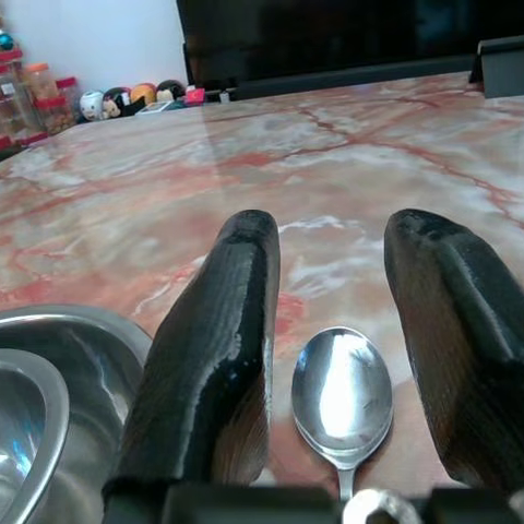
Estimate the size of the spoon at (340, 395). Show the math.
Actual span ≈ 5.2 cm
Endpoints: (308, 342), (374, 450)
Span in the image = sqrt((374 - 308)^2 + (450 - 342)^2) = 127 px
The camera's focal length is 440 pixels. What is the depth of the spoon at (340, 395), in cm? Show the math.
Depth = focal length * actual span / span in the image = 440 * 5.2 / 127 = 18.0 cm
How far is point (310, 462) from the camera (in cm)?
16.2
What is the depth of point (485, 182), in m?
0.350
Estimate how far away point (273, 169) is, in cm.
45.3
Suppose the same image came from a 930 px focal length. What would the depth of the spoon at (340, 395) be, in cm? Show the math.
Depth = focal length * actual span / span in the image = 930 * 5.2 / 127 = 38.1 cm
